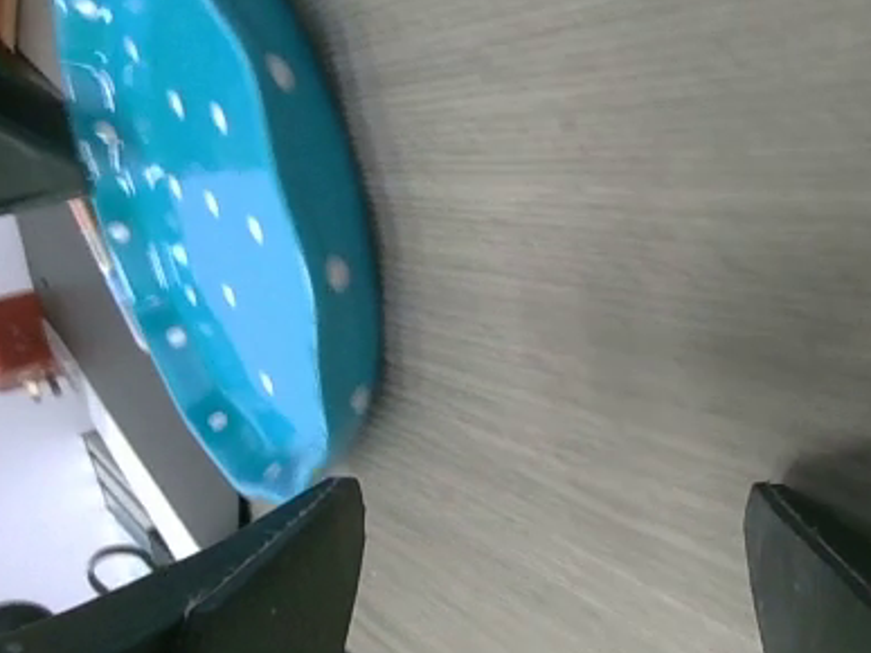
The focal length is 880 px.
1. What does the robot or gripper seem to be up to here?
It seems to be moving its open jaws near a spotted blue dish, perhaps to pick something up or put something down.
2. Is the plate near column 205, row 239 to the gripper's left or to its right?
For the plate near column 205, row 239, it's left.
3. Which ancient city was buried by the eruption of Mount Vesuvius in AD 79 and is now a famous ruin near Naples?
Pompeii
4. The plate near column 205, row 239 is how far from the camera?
Somewhere near 30.9 cm.
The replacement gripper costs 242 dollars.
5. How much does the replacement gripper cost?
The replacement gripper costs 242 dollars.
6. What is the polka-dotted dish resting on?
It is resting on a greyish surface with a wood-like grain.
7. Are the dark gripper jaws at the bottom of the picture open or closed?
Open, spread wide apart
